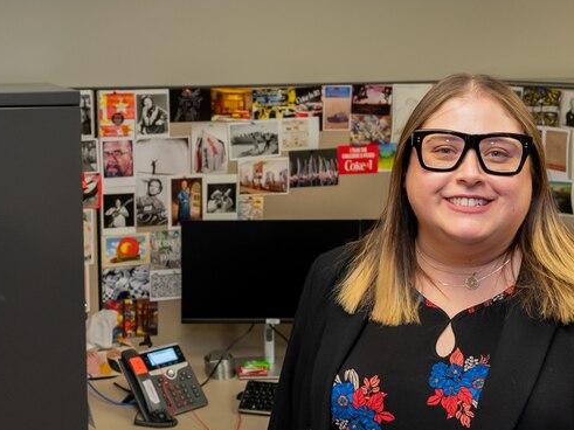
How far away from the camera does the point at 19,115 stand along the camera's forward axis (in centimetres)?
234

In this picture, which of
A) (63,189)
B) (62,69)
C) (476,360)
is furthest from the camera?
(62,69)

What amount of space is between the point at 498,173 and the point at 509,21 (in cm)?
214

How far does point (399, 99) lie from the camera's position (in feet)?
11.1

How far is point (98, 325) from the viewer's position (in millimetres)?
3108

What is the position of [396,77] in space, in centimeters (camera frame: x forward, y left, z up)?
(340, -35, 44)

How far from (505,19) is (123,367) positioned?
1713 millimetres

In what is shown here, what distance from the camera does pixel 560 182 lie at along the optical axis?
307 centimetres

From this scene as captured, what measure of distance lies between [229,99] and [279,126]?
18 centimetres

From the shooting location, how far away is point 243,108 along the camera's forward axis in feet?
10.5

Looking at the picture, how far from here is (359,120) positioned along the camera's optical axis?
333 centimetres

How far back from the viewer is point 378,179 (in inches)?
133

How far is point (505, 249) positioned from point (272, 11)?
1.83 meters

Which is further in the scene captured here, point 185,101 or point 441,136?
point 185,101

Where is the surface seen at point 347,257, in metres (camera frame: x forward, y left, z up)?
(1.76, -0.10, -0.07)

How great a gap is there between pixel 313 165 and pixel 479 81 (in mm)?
1688

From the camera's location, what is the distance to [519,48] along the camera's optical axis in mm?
3569

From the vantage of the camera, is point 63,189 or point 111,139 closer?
point 63,189

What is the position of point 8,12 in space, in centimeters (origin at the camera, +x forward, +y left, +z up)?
(295, 79, 57)

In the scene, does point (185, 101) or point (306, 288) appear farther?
point (185, 101)

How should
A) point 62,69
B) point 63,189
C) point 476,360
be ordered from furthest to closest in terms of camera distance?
point 62,69 > point 63,189 > point 476,360

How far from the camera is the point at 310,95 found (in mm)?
3268

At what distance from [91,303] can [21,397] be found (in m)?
0.71
